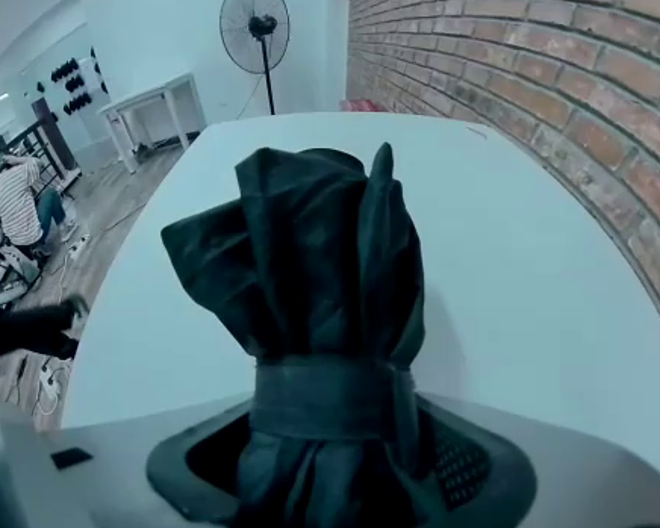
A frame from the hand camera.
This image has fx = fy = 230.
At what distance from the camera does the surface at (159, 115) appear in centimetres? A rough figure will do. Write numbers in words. One hundred eighty-nine centimetres.
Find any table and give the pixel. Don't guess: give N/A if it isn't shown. (553, 277)
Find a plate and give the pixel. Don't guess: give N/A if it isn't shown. N/A
